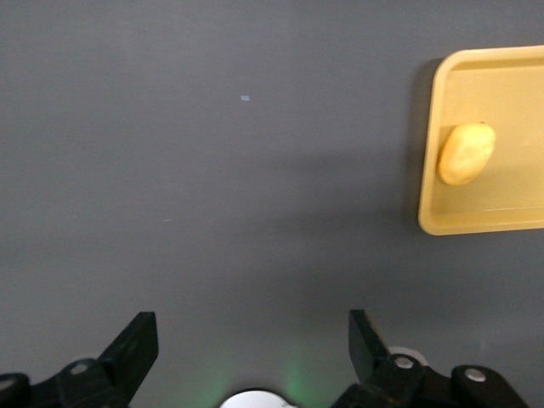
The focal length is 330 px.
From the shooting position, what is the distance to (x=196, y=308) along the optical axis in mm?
578

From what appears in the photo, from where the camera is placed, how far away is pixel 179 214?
0.51 metres

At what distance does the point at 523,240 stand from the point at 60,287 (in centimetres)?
79.1

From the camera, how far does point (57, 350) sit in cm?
60.0

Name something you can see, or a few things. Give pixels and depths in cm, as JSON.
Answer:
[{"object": "tray", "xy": [510, 93], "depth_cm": 46.6}]

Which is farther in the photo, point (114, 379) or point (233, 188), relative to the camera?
point (233, 188)

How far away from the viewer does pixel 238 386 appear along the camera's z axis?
65.0cm

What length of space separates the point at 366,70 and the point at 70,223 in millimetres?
496

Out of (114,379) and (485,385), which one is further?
(114,379)

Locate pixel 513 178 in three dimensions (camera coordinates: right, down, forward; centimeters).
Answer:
(37.5, -4.6, 51.2)

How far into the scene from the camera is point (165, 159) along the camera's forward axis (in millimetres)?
482

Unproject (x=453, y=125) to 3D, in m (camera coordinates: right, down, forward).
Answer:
(0.261, -0.120, 0.478)

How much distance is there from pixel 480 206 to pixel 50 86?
660mm

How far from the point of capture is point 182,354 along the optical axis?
0.61 metres

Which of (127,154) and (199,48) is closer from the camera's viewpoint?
(199,48)

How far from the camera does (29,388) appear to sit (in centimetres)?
10.1

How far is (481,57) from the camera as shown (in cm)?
42.3

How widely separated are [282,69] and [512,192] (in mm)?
411
